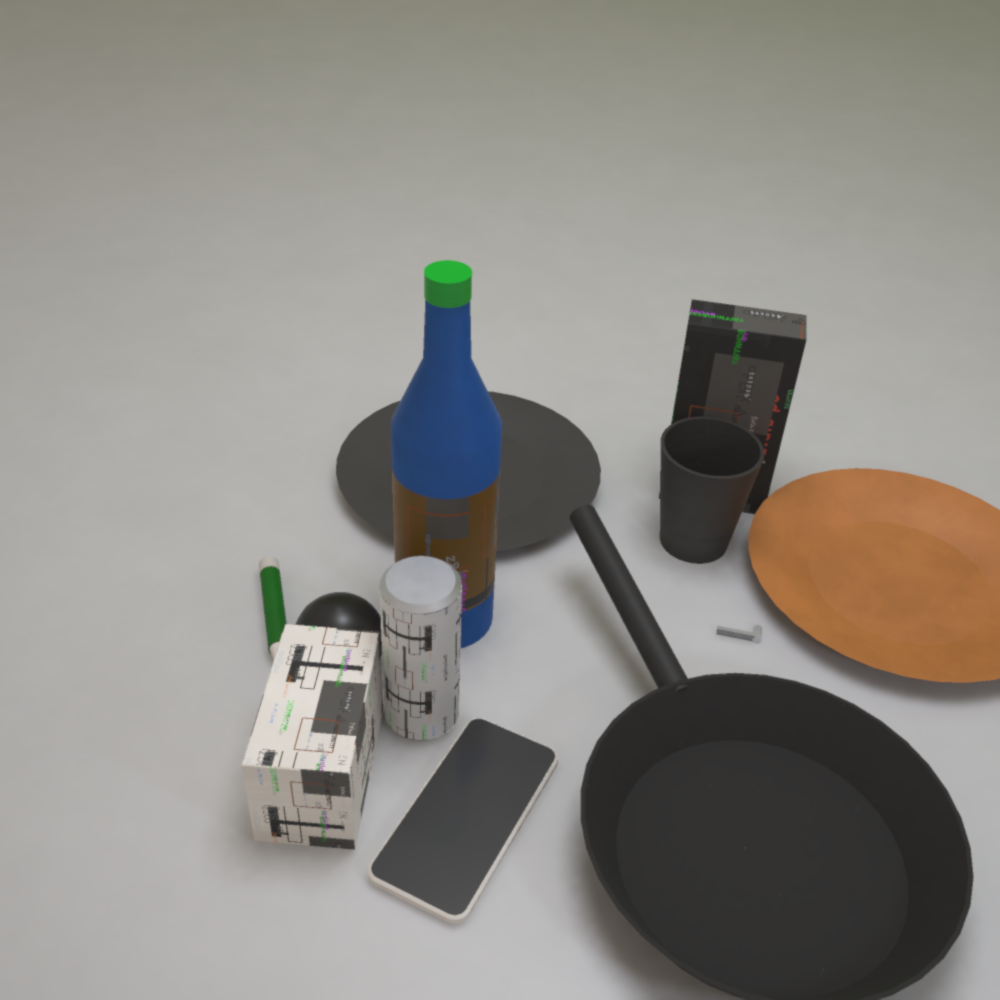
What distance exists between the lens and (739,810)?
0.75m

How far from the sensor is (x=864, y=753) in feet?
2.50

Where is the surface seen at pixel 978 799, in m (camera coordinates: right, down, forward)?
(0.328, 0.205, 0.766)

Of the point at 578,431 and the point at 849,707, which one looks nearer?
the point at 849,707

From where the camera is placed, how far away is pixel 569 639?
867 millimetres

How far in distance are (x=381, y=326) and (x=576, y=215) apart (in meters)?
0.37

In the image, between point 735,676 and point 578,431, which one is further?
point 578,431

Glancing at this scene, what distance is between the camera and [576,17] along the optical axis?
2108mm

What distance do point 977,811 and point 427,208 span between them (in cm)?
99.8

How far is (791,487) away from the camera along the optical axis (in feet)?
3.25

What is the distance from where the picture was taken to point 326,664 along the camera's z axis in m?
0.73

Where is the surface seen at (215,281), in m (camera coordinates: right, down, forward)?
(-0.326, -0.250, 1.279)

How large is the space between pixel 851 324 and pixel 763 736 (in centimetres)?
63.0

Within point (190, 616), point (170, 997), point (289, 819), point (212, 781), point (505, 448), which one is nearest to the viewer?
point (170, 997)

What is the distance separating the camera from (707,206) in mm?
1485

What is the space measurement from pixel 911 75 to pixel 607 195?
0.78 meters

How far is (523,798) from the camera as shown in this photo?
742mm
